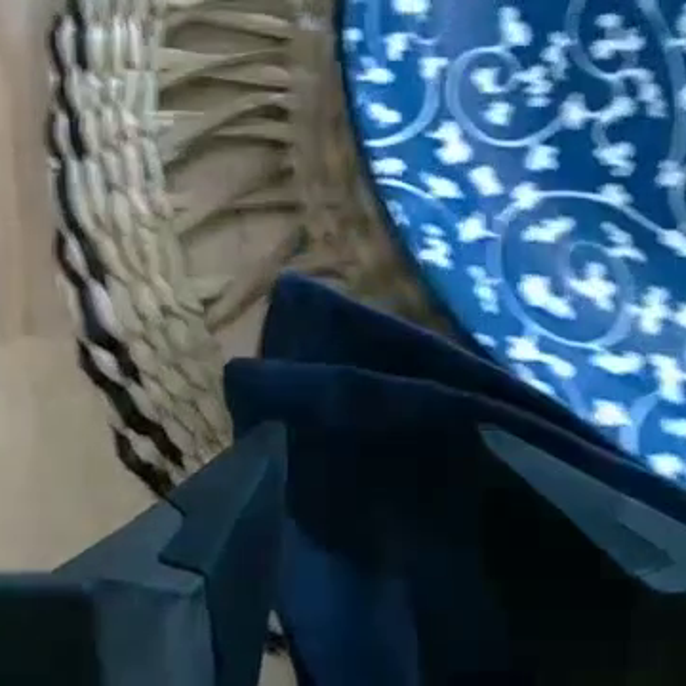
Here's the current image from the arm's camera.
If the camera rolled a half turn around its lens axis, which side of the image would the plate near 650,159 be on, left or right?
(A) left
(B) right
(A) left

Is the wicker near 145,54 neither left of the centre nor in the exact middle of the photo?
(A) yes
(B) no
(B) no

